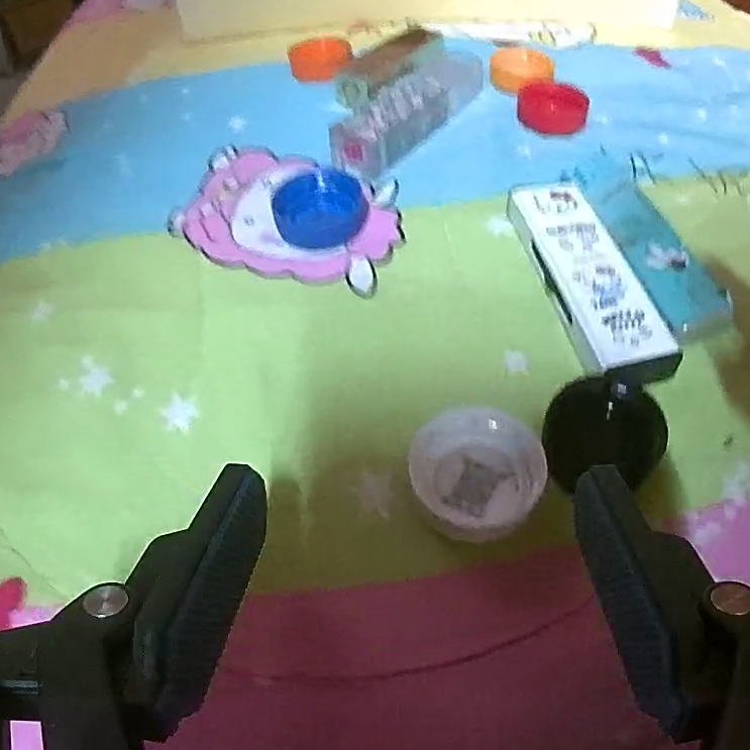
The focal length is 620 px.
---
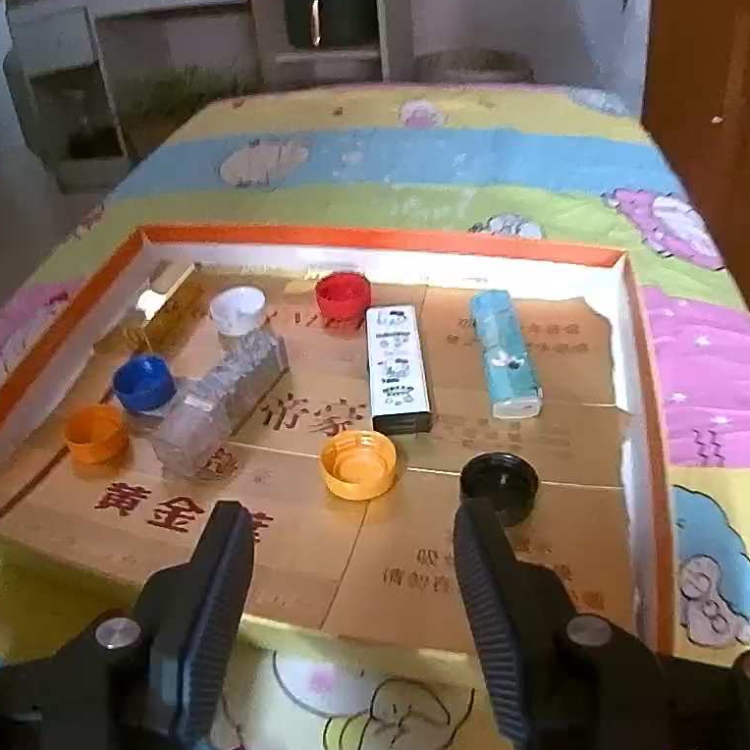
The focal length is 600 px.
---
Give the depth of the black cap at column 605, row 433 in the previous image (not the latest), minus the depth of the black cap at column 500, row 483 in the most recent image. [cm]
-8.0 cm
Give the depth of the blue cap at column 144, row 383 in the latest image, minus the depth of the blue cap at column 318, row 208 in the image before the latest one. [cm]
8.7 cm
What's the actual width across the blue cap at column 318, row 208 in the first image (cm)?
3.2 cm
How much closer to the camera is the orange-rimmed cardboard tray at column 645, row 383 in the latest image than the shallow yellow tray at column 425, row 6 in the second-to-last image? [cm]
7.9 cm
